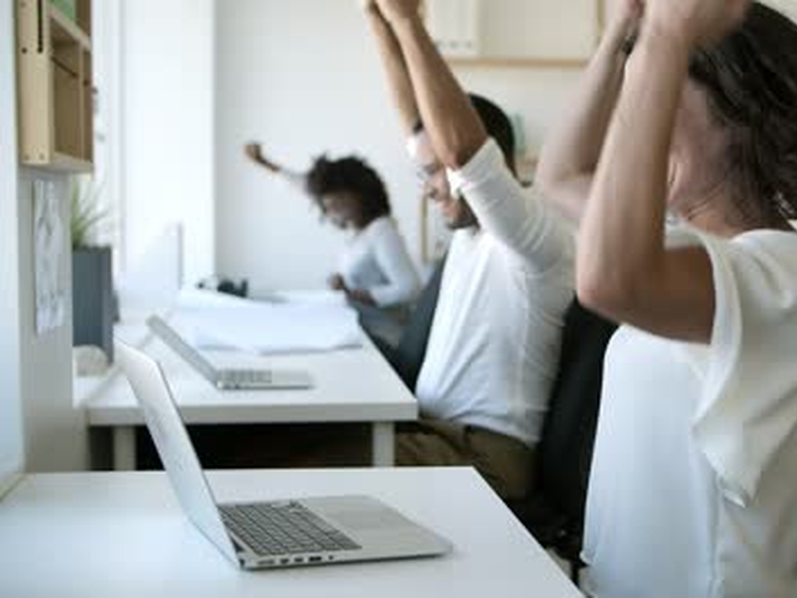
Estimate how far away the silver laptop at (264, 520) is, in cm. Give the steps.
Endpoints: (117, 348), (450, 553)
True size ≈ 39.3 cm
Size in pixels = √((450 - 117)² + (553 - 348)²) = 391 px
Focal length ≈ 1270 px
Distance from the camera = focal length × true size / size in pixels = 1270 × 39.3 / 391 = 127.6 cm
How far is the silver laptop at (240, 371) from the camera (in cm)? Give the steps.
Endpoints: (148, 324), (314, 385)
True size ≈ 32.7 cm
Size in pixels = √((314 - 148)² + (385 - 324)²) = 177 px
Distance from the camera = focal length × true size / size in pixels = 1270 × 32.7 / 177 = 234.6 cm
